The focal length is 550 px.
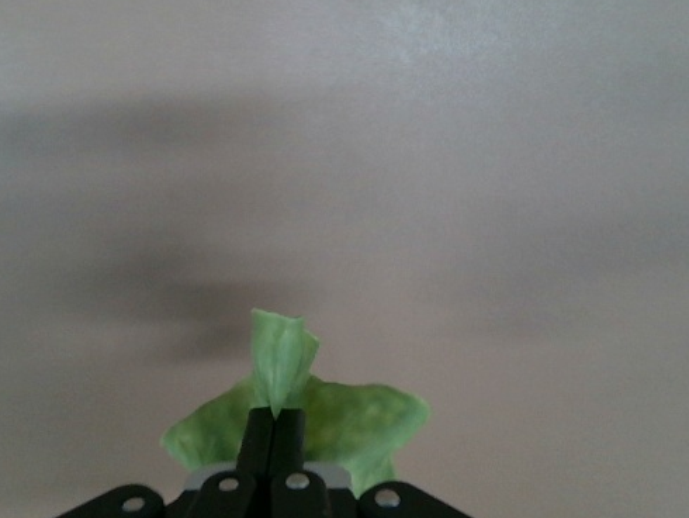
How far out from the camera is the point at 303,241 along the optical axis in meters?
0.33

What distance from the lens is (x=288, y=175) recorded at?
1.025 feet

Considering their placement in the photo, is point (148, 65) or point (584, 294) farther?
point (584, 294)

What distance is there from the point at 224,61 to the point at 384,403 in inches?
8.20

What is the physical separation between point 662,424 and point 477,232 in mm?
200

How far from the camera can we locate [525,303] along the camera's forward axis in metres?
0.35

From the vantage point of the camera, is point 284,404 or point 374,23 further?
point 374,23

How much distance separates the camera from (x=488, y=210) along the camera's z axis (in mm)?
329

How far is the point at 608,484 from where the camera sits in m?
0.41

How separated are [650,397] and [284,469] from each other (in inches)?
13.51

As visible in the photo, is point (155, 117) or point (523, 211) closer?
point (155, 117)

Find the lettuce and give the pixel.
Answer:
(353, 422)

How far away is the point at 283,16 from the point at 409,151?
0.10 metres

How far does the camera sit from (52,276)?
323mm

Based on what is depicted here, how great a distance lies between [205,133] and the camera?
30.1cm

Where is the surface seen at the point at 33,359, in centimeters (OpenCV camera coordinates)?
(-20.1, 6.5, 34.0)

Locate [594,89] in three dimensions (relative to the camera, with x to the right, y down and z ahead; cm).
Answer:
(14.0, -9.6, 30.9)

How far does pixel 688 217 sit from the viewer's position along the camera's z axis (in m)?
0.34
